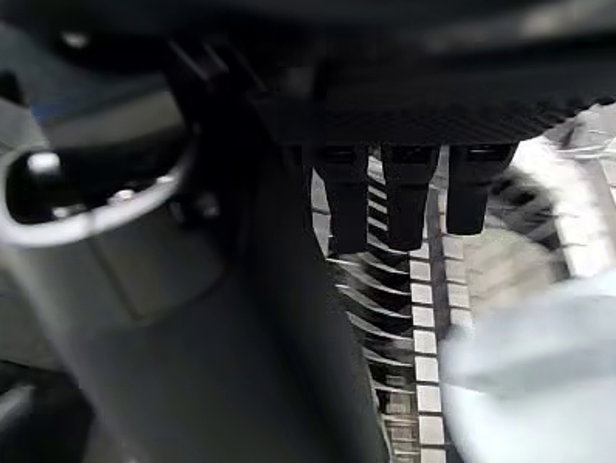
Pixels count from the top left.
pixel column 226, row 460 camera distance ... 62 mm
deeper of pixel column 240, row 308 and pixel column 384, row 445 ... Pixel column 384, row 445
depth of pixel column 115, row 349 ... 55 mm
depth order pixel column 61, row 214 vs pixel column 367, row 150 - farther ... Pixel column 367, row 150
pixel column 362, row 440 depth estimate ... 71 mm
